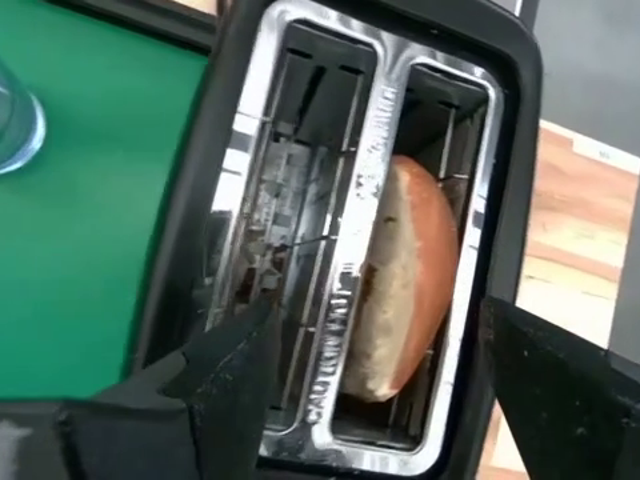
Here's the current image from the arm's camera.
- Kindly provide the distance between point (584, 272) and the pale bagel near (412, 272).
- 26.4 cm
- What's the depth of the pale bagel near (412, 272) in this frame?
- 14.8 cm
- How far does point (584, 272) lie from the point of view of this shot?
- 33.7 cm
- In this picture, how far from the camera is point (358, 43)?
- 14.9 cm
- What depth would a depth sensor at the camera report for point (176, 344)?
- 13.1 cm
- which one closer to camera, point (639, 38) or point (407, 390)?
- point (407, 390)
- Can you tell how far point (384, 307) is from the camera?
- 14.7 cm
